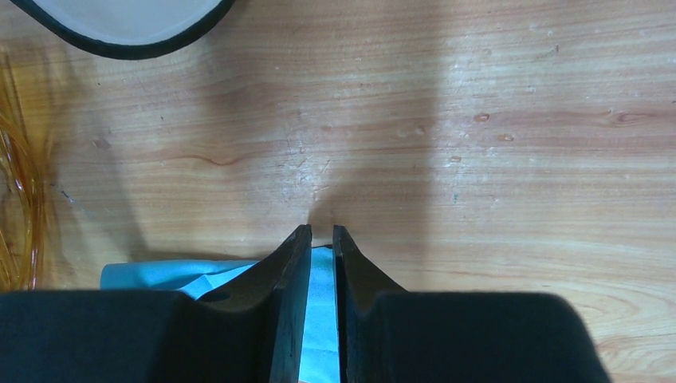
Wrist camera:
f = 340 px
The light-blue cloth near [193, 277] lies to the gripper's left.
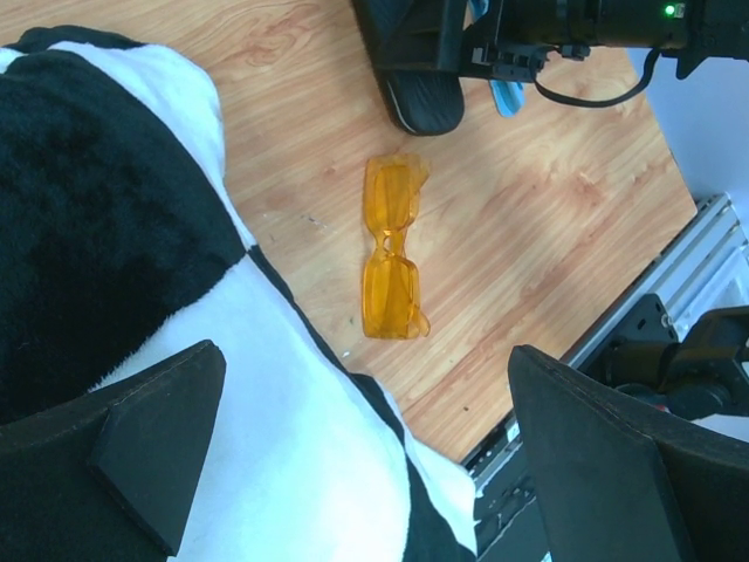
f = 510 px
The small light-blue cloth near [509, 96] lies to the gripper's right.
